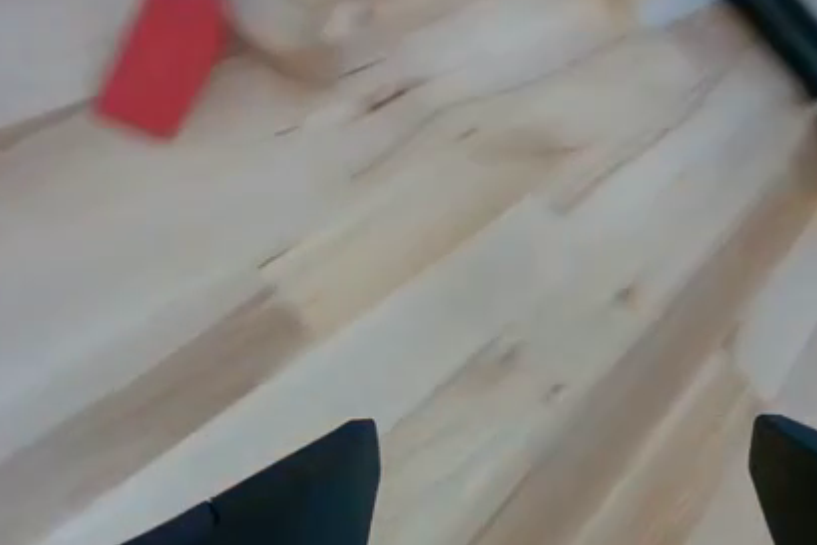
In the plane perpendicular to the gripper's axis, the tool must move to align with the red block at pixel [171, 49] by 5.7 in left and 3.0 in up.
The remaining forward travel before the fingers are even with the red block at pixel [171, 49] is 7.3 in.
